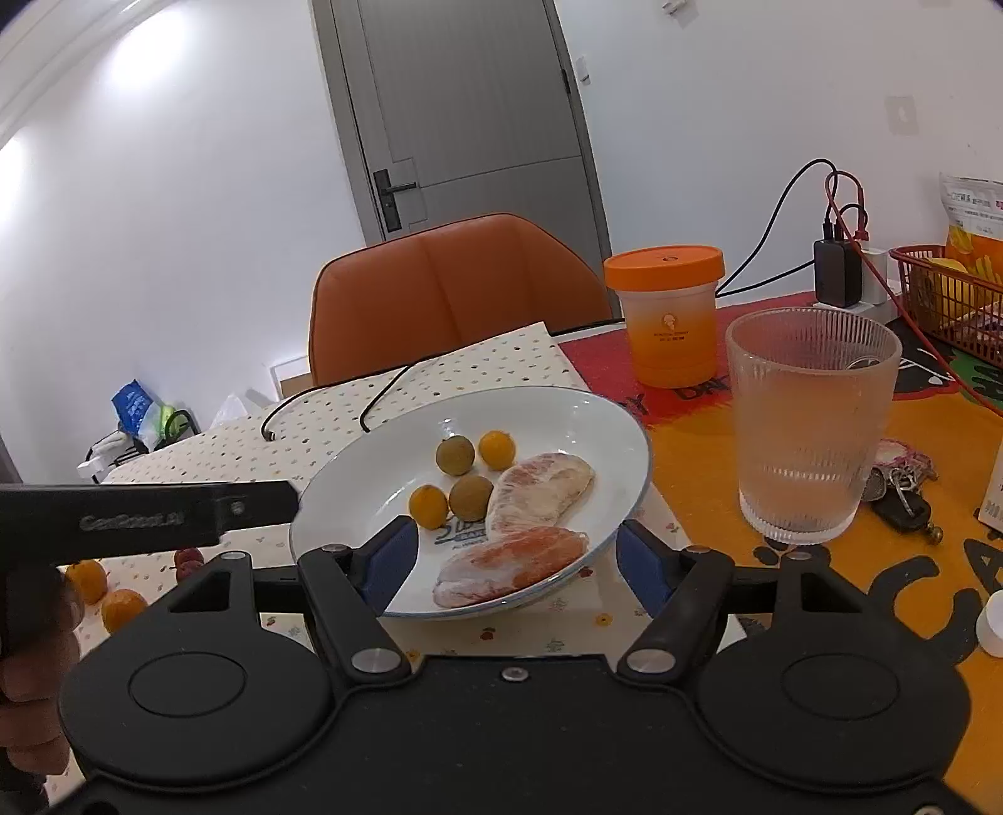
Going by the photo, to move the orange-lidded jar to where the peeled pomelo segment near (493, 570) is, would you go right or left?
left
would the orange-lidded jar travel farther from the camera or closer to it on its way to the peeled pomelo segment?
closer
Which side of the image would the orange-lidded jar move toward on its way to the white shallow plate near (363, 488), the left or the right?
left
